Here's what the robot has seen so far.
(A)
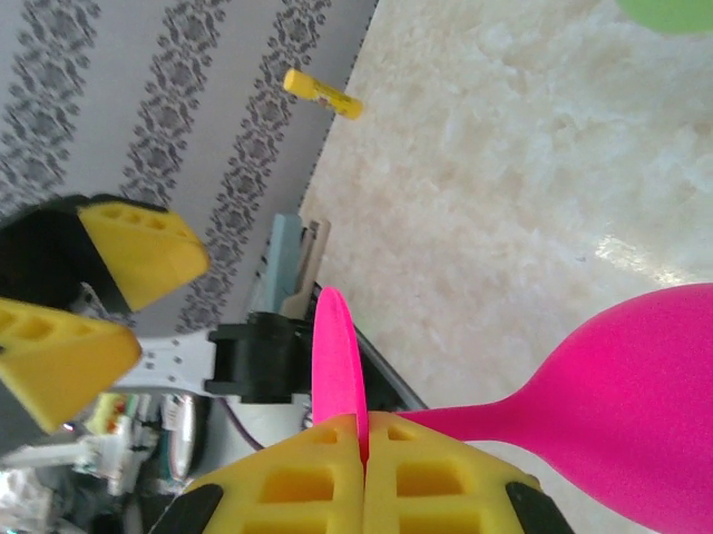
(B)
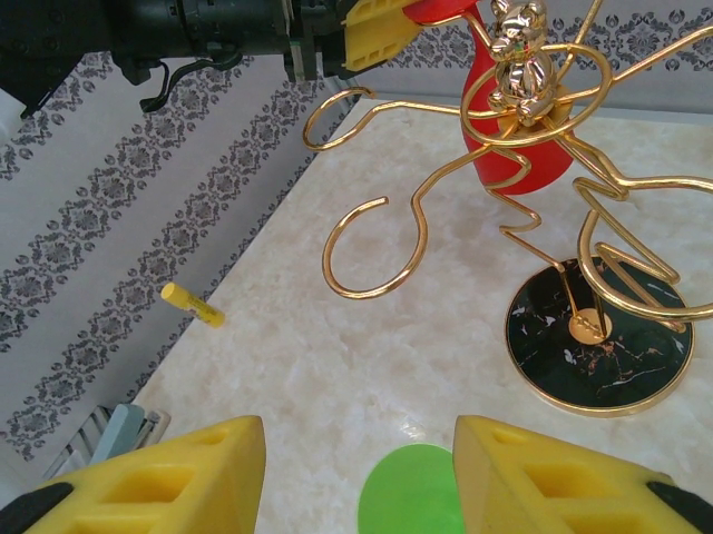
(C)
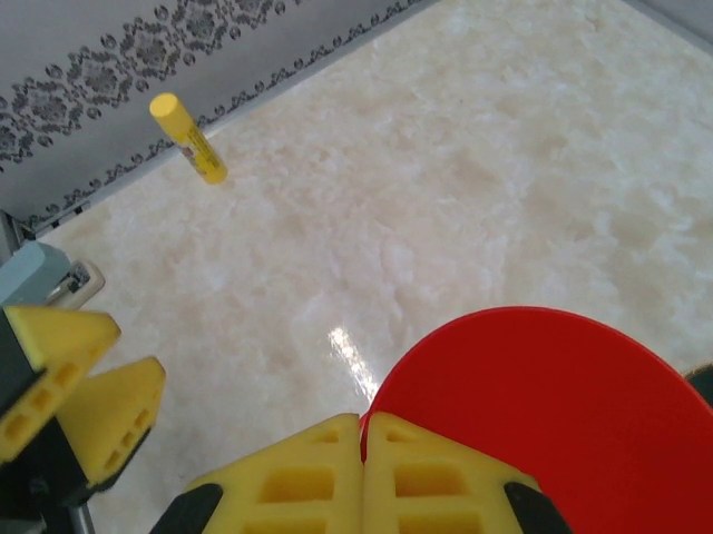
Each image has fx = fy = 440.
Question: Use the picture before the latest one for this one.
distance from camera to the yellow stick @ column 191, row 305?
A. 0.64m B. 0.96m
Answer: A. 0.64m

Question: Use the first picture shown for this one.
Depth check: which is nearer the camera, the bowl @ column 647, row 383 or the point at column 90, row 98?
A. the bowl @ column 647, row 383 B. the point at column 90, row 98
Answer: A. the bowl @ column 647, row 383

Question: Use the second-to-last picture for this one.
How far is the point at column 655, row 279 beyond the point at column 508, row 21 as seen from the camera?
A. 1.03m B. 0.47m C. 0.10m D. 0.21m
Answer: D. 0.21m

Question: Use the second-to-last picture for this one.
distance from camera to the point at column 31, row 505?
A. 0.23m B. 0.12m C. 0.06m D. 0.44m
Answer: C. 0.06m

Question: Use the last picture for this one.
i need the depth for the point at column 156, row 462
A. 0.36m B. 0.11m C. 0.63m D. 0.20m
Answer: A. 0.36m

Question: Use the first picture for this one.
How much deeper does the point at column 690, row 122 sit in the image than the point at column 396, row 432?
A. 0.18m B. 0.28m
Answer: A. 0.18m

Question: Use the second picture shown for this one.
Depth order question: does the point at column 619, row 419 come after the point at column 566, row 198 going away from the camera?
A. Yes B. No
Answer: B. No

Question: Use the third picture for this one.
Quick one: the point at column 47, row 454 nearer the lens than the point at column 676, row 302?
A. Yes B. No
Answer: A. Yes

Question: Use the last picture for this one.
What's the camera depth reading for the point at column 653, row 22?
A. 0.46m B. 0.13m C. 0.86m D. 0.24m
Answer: A. 0.46m

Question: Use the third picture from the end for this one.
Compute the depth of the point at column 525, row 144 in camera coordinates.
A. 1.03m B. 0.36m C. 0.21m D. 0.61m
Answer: B. 0.36m

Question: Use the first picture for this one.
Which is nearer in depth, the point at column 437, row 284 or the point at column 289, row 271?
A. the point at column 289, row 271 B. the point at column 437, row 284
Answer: B. the point at column 437, row 284

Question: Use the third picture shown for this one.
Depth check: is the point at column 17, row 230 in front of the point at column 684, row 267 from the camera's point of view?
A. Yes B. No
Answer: B. No

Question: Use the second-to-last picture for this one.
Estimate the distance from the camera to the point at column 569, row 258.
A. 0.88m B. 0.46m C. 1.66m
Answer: B. 0.46m

